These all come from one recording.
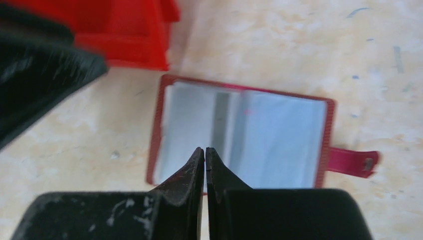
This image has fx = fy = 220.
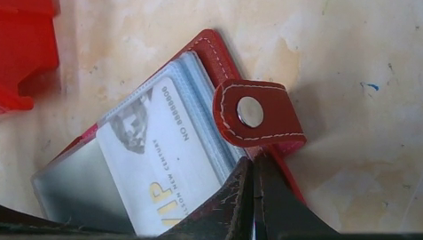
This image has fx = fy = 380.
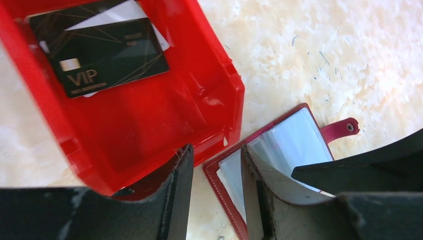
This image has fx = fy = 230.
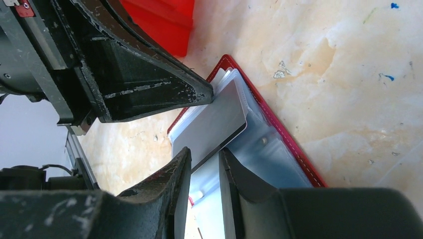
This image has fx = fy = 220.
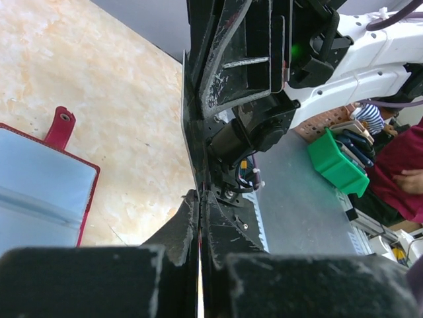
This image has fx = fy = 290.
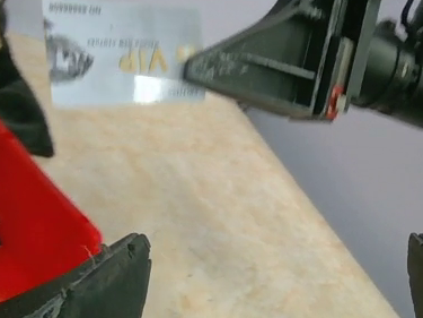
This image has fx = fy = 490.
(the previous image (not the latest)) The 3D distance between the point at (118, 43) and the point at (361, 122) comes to 67 cm.
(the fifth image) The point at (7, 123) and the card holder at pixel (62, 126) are 5 cm apart.
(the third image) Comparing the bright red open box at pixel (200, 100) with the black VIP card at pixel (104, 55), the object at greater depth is the bright red open box.
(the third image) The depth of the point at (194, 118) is 23 cm.
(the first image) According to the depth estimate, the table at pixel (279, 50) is 20 cm from the camera.
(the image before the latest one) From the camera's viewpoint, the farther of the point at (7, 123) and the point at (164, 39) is the point at (164, 39).
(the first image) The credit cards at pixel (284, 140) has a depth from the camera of 18 cm.
